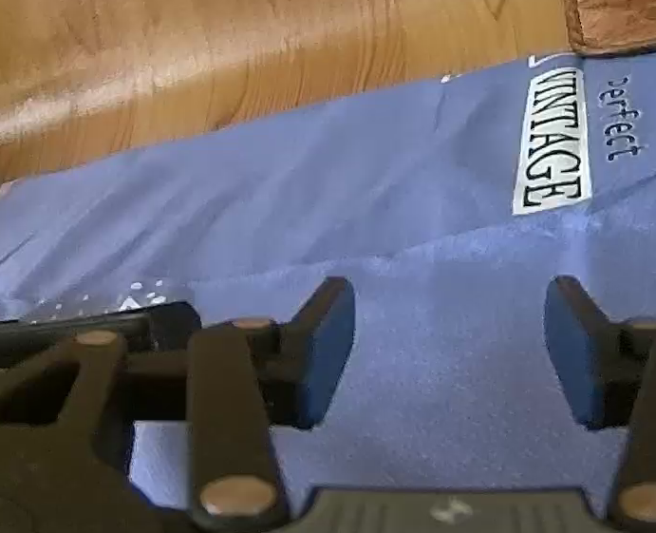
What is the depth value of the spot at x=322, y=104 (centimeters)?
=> 50.8
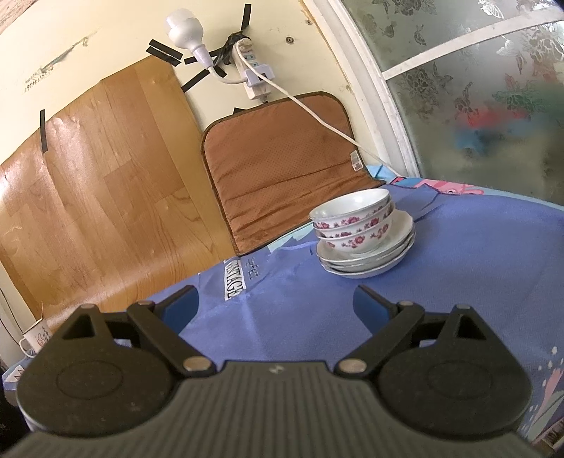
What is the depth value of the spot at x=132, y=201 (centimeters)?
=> 55.8
